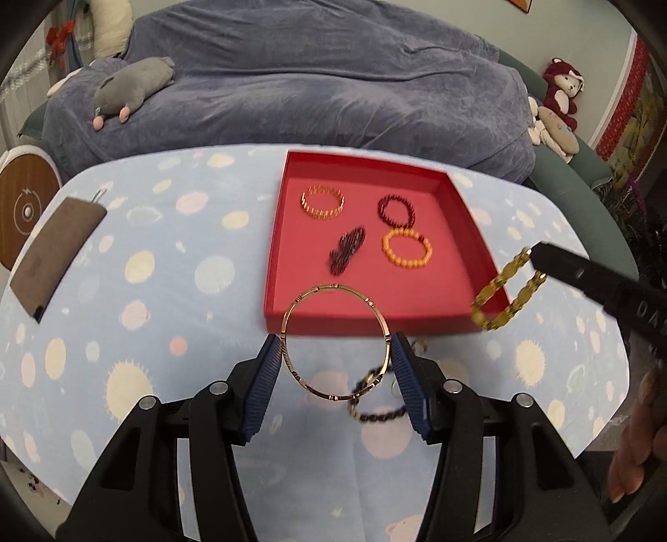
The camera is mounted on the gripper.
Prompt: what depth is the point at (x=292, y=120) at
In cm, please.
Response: I'd estimate 72.1 centimetres.

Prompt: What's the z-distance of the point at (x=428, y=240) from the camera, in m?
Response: About 0.326 metres from the camera.

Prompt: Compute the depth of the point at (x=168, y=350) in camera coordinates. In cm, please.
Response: It's 19.9 centimetres away.

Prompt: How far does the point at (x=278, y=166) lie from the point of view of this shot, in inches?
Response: Maybe 14.8 inches.

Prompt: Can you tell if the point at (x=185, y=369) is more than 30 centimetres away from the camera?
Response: No.

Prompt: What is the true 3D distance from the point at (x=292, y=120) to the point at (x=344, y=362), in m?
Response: Around 0.771 metres.

